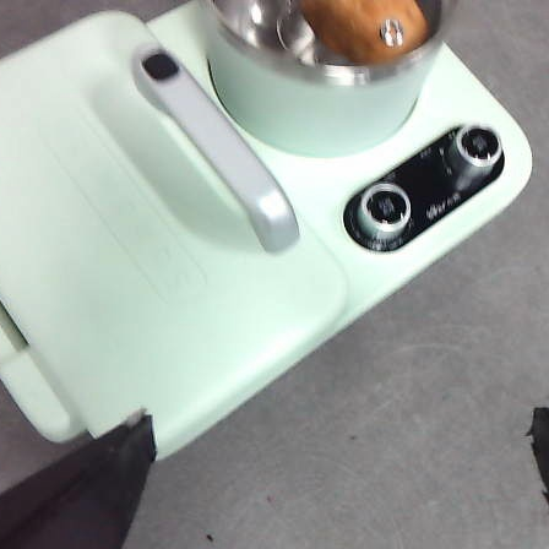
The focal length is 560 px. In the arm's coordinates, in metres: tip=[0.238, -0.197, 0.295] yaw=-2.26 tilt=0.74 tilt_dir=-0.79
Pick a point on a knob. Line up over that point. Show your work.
Knob: pixel (385, 205)
Spot straight below the gripper: (310, 488)
Offset right in the image ≈ 0.044 m
Offset up in the image ≈ 0.168 m
Image right, in the arm's axes = (cos(yaw), sin(yaw)) = (cos(-2.26), sin(-2.26)) = (-0.636, -0.772)
Image up, in the arm's axes = (-sin(yaw), cos(yaw)) = (0.772, -0.636)
Move = offset right × image right + offset up × image up = 0.044 × (-0.636, -0.772) + 0.168 × (0.772, -0.636) = (0.102, -0.141) m
Target = tip + move = (0.238, -0.197) + (0.102, -0.141) = (0.340, -0.338) m
Distance to move = √(0.102² + (-0.141)²) = 0.174 m
Lined up already (within 0.02 m)? 0.174 ≥ 0.02, so no
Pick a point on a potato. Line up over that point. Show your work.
Potato: pixel (347, 25)
Spot straight below the gripper: (310, 488)
Offset right in the image ≈ 0.014 m
Offset up in the image ≈ 0.255 m
Image right, in the arm's axes = (cos(yaw), sin(yaw)) = (cos(-2.26), sin(-2.26)) = (-0.636, -0.772)
Image up, in the arm's axes = (-sin(yaw), cos(yaw)) = (0.772, -0.636)
Move = offset right × image right + offset up × image up = 0.014 × (-0.636, -0.772) + 0.255 × (0.772, -0.636) = (0.188, -0.173) m
Target = tip + move = (0.238, -0.197) + (0.188, -0.173) = (0.426, -0.370) m
Distance to move = √(0.188² + (-0.173)²) = 0.255 m
Lined up already (within 0.02 m)? 0.255 ≥ 0.02, so no
